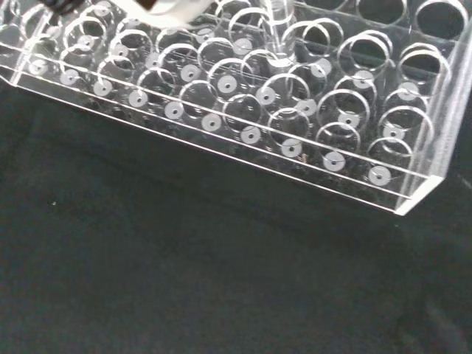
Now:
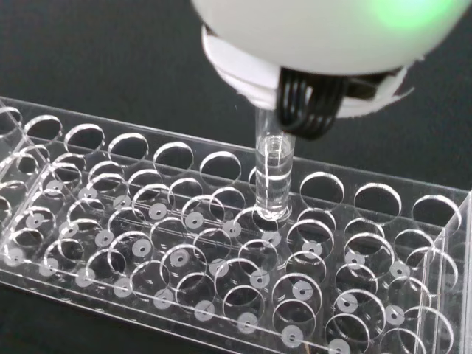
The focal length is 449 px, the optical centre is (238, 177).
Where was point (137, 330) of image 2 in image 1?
[151, 136]
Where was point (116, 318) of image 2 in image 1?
[132, 125]
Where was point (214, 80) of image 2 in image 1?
out of view
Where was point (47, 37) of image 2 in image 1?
out of view
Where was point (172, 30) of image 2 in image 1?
out of view
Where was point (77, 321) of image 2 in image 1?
[98, 126]
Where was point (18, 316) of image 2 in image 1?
[46, 119]
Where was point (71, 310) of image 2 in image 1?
[93, 116]
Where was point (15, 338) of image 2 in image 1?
[45, 138]
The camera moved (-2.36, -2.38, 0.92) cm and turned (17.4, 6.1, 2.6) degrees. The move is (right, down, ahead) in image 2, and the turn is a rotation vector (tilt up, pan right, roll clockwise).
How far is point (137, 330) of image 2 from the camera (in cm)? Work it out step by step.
Same point in image 1: (151, 136)
Lens distortion: small
Corrected for the turn = (151, 136) rotated by (-17.4, -6.1, -2.6) degrees = (99, 280)
Parallax in y = 280 - 330 = -50 px
Pixels from centre = 280 - 177 = 103 px
Depth = (focal length · move down - pixels from centre · move ahead) / parallax = (449 · (-2.38) - 103 · 0.92) / (-50) = (-1068.62 - 94.76) / (-50) = -1163.38 / (-50) = 23.3 cm
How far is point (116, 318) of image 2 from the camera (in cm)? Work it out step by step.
Same point in image 1: (132, 125)
Lens distortion: small
Corrected for the turn = (132, 125) rotated by (-17.4, -6.1, -2.6) degrees = (79, 270)
Parallax in y = 270 - 318 = -48 px
Pixels from centre = 270 - 177 = 93 px
Depth = (focal length · move down - pixels from centre · move ahead) / parallax = (449 · (-2.38) - 93 · 0.92) / (-48) = (-1068.62 - 85.56) / (-48) = -1154.18 / (-48) = 24.0 cm
